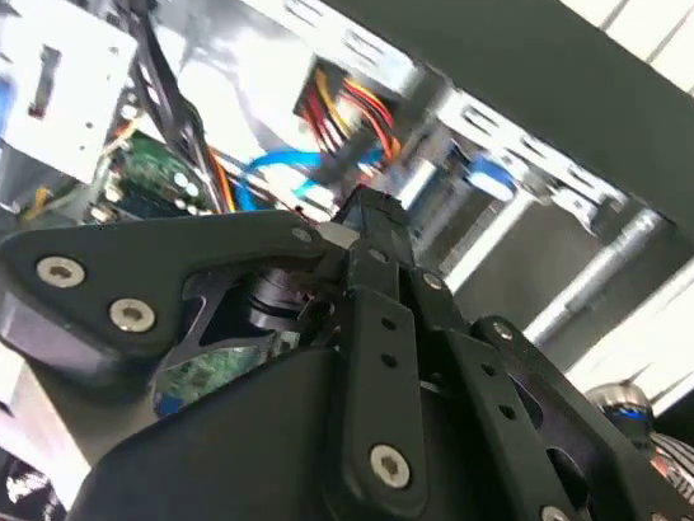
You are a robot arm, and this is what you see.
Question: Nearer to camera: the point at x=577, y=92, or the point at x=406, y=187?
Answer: the point at x=577, y=92

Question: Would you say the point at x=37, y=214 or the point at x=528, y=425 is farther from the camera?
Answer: the point at x=37, y=214

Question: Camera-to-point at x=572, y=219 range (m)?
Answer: 0.255 m

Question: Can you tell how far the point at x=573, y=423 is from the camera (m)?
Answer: 0.100 m

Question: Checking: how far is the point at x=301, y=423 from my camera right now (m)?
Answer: 0.072 m

